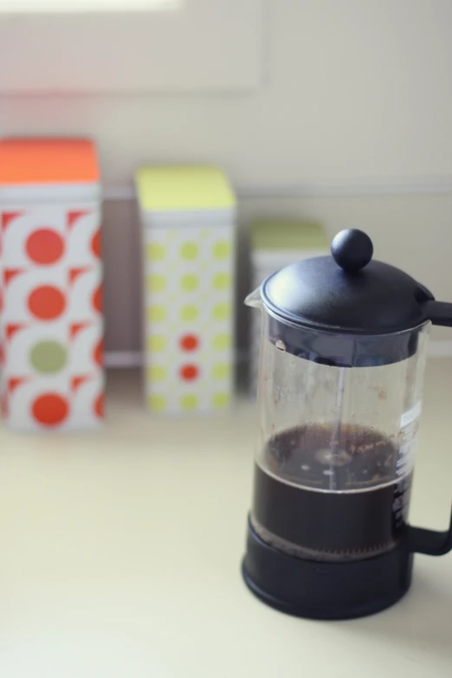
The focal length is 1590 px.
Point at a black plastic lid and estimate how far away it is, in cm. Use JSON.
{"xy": [347, 291], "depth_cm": 93.4}
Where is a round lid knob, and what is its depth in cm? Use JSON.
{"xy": [351, 249], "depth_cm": 93.4}
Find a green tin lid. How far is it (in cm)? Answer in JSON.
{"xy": [183, 189], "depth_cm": 125.7}
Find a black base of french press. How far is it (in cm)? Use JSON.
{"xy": [325, 581], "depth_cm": 98.7}
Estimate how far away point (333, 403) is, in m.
1.01
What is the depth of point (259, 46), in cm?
129.7
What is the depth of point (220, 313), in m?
1.25
